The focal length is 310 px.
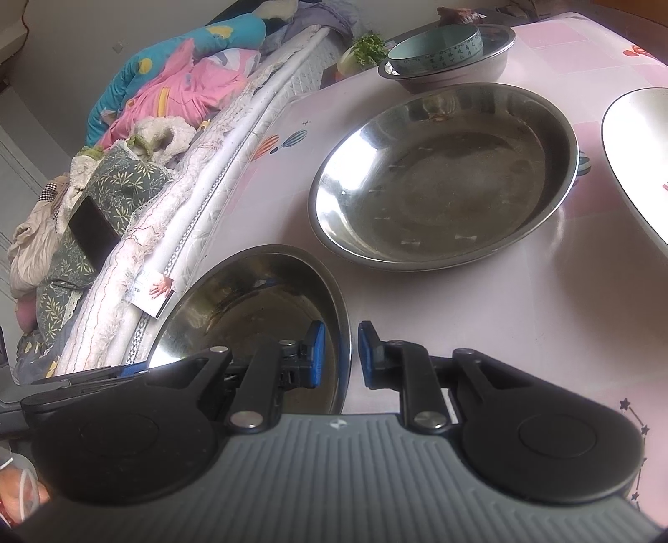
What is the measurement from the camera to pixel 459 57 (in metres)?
0.251

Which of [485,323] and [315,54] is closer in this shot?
[485,323]

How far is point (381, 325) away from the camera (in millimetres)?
181

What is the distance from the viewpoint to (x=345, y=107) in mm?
413

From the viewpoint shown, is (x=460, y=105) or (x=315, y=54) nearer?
(x=460, y=105)

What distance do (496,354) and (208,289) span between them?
0.192m

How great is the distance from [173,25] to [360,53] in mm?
1891

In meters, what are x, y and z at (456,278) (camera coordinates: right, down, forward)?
(0.068, 0.015, 0.173)

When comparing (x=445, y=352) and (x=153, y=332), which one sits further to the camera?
(x=153, y=332)

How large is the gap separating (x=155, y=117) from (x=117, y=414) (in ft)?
2.864

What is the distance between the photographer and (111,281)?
1.076 feet

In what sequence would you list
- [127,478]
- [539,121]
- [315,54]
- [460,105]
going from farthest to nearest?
[315,54] > [460,105] > [539,121] > [127,478]

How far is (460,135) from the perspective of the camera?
0.241 m

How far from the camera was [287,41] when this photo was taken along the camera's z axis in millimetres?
1203

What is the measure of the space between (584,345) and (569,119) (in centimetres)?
19.3

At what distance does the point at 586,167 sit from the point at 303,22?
149.0cm

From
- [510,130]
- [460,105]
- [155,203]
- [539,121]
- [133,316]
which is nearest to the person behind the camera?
[539,121]

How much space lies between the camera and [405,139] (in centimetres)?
26.4

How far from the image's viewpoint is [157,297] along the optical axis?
1.216 feet

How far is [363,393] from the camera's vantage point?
0.151 m

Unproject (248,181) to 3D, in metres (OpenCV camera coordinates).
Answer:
(-0.127, -0.099, 0.416)

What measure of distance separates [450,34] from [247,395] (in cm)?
40.7

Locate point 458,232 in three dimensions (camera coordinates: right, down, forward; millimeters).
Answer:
(76, -13, 189)
